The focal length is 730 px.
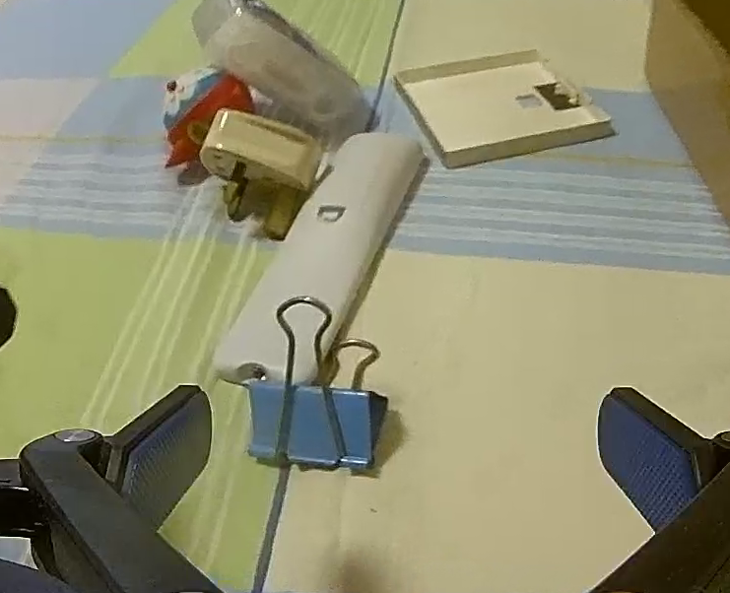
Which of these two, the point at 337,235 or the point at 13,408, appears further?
the point at 337,235

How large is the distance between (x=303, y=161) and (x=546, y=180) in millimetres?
108

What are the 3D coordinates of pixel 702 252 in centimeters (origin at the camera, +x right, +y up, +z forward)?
(13.6, 1.6, 27.5)

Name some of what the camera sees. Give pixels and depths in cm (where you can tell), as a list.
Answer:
- blue binder clip (316, 415): 22.0 cm
- flat white box (501, 107): 36.1 cm
- cream three-pin plug (260, 166): 29.6 cm
- clear plastic case (275, 58)
- long white remote-like bar (329, 245): 28.0 cm

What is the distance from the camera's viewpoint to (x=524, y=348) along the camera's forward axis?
0.818 feet

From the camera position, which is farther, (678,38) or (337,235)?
(678,38)

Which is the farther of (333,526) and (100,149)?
(100,149)

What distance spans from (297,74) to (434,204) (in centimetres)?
9.2

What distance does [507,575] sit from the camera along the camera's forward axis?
0.191 metres

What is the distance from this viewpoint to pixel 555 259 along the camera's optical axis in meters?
0.280

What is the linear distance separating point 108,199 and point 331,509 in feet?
0.639

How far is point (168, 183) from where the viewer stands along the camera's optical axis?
33.7 cm

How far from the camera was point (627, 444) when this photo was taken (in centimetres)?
11.4

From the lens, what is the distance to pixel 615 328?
25.2 cm

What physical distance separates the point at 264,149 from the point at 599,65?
213 millimetres

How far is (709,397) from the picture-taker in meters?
0.226

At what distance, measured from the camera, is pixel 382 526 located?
20.5cm

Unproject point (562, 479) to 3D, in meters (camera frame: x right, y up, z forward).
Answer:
(0.058, -0.056, 0.211)
